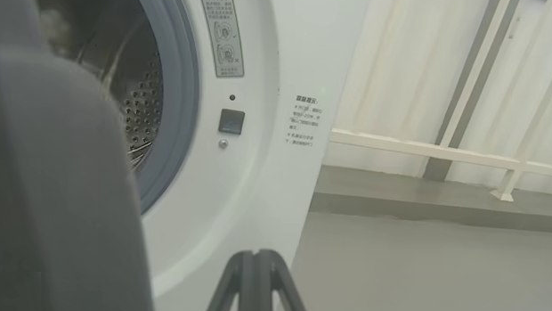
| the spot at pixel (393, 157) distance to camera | 1.75 m. |
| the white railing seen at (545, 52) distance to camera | 1.61 m. |
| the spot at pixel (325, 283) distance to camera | 1.02 m. |
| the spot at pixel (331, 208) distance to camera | 1.43 m. |
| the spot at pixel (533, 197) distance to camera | 1.84 m. |
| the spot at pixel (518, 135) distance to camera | 1.72 m. |
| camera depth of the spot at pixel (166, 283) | 0.43 m. |
